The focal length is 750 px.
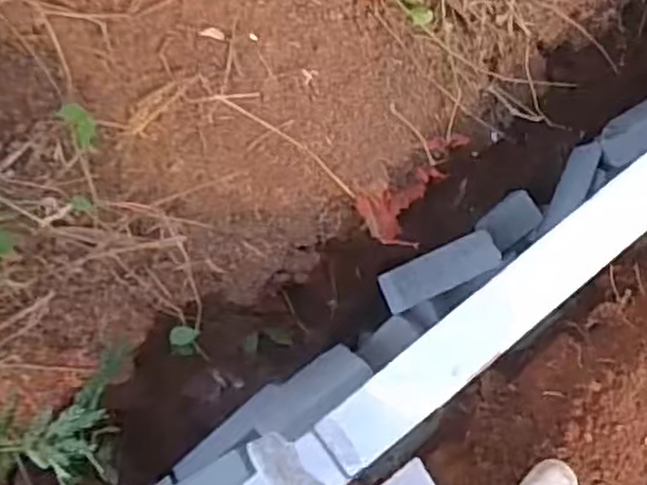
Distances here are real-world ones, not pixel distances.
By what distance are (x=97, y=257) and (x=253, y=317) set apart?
0.832ft

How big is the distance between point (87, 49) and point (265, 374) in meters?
0.59

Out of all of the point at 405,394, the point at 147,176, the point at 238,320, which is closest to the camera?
the point at 405,394

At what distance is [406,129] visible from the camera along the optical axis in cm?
112.7

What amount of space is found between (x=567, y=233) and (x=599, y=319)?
0.19m

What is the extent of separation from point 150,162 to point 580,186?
0.78m

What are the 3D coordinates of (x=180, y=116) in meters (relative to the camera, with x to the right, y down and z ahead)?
(-0.190, -0.175, 1.074)

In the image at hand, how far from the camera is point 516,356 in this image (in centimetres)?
138.1

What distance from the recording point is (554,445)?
1.21 meters

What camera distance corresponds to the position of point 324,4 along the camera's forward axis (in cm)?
107.9

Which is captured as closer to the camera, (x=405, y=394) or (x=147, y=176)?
(x=405, y=394)

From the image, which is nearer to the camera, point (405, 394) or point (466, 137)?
point (405, 394)

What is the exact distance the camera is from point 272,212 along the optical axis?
1128mm

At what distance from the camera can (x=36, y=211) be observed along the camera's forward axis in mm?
1055

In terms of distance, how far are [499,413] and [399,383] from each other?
1.415 ft

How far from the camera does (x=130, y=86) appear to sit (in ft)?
3.45

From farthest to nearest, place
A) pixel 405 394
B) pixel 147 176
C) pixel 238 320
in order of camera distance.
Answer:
pixel 238 320 → pixel 147 176 → pixel 405 394

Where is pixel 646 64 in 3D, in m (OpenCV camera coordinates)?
(0.618, -0.341, 1.334)

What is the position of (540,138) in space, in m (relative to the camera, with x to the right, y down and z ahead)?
(0.421, -0.202, 1.390)

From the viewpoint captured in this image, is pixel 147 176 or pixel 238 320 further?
pixel 238 320

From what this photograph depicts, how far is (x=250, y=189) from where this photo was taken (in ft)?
3.66

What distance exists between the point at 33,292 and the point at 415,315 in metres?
0.61

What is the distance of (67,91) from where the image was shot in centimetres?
102.9
